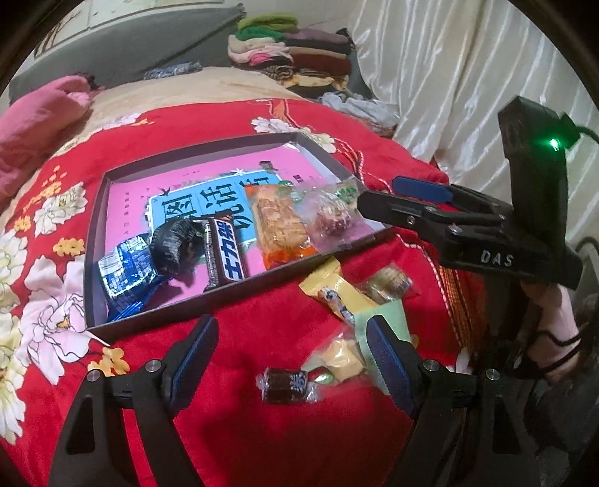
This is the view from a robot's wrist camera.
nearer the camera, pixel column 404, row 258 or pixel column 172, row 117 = pixel column 404, row 258
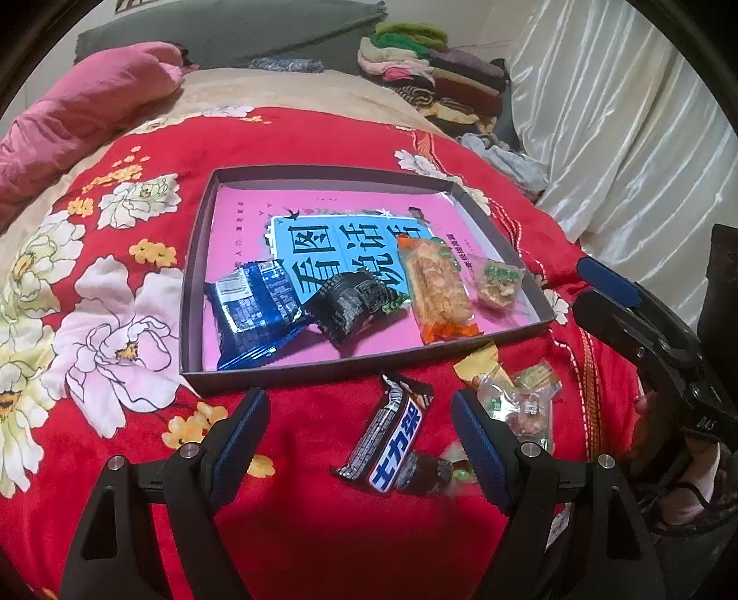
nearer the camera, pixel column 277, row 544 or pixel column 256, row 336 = pixel column 277, row 544
